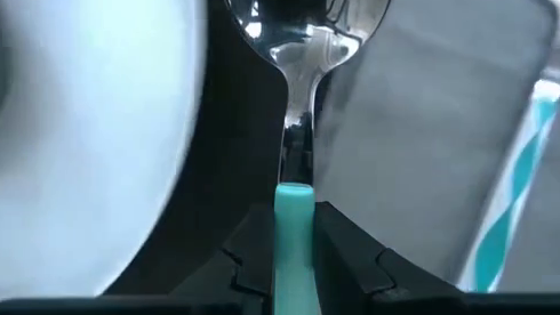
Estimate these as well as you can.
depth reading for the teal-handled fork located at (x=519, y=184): 13.6 cm
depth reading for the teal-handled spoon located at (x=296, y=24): 10.7 cm
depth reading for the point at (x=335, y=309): 8.1 cm
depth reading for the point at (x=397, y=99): 14.3 cm
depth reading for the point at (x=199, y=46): 15.1 cm
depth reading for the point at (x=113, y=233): 16.4 cm
